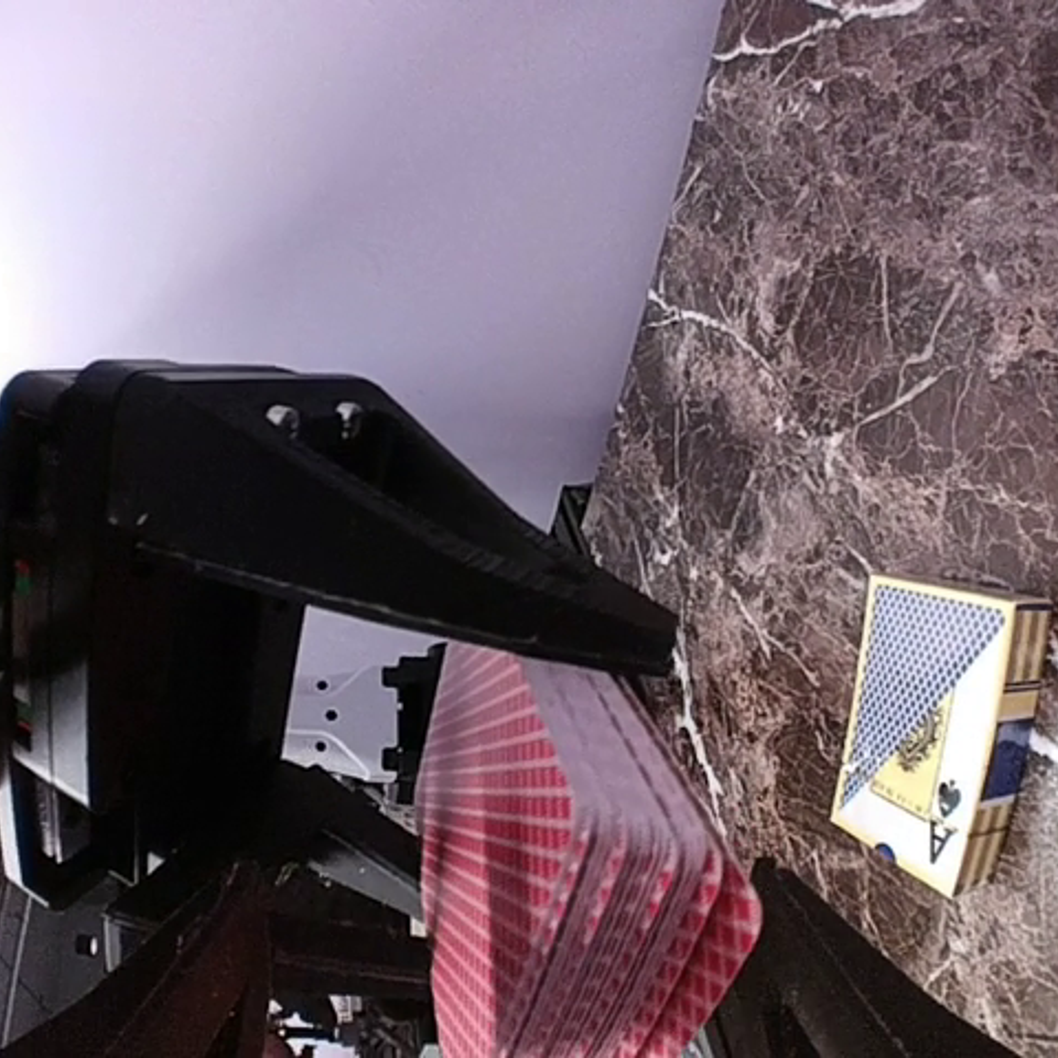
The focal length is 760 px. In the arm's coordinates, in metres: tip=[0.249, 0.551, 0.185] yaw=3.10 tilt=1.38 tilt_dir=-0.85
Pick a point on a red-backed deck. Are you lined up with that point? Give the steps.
Red-backed deck: at (567, 882)
Spot straight below the gripper: (504, 913)
Error right in the picture ≈ 0.032 m
Error up in the picture ≈ 0.008 m
Picture right, in the arm's axes = (cos(yaw), sin(yaw)) = (cos(3.10), sin(3.10)) = (-0.999, 0.042)
Picture up, in the arm's axes = (-sin(yaw), cos(yaw)) = (-0.042, -0.999)
Move = error right × picture right + error up × picture up = 0.032 × (-0.999, 0.042) + 0.008 × (-0.042, -0.999) = (-0.032, -0.007) m
Target = tip + move = (0.249, 0.551) + (-0.032, -0.007) = (0.217, 0.544) m
Distance to move = √((-0.032)² + (-0.007)²) = 0.033 m
Lined up (within 0.02 m)? 0.033 ≥ 0.02, so no
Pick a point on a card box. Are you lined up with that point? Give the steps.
Card box: at (937, 728)
Spot straight below the gripper: (504, 913)
Error right in the picture ≈ -0.061 m, after correcting for the viewing angle (in raw pixels, the point is right of the landing spot)
Error up in the picture ≈ 0.027 m
Picture right, in the arm's axes = (cos(yaw), sin(yaw)) = (cos(3.10), sin(3.10)) = (-0.999, 0.042)
Picture up, in the arm's axes = (-sin(yaw), cos(yaw)) = (-0.042, -0.999)
Move = error right × picture right + error up × picture up = -0.061 × (-0.999, 0.042) + 0.027 × (-0.042, -0.999) = (0.060, -0.030) m
Target = tip + move = (0.249, 0.551) + (0.060, -0.030) = (0.309, 0.521) m
Distance to move = √(0.060² + (-0.030)²) = 0.067 m
Lined up (within 0.02 m)? 0.067 ≥ 0.02, so no
